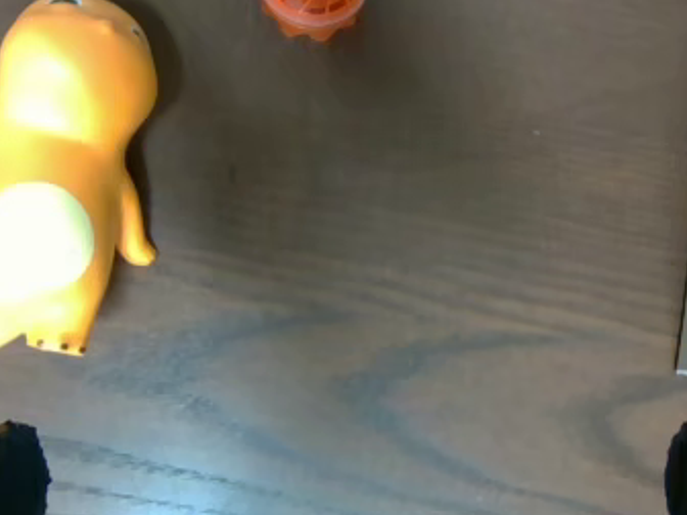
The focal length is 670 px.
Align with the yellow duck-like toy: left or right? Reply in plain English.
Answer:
The yellow duck-like toy? left.
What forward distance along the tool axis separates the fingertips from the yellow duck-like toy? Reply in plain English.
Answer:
Something like 13.6 centimetres.
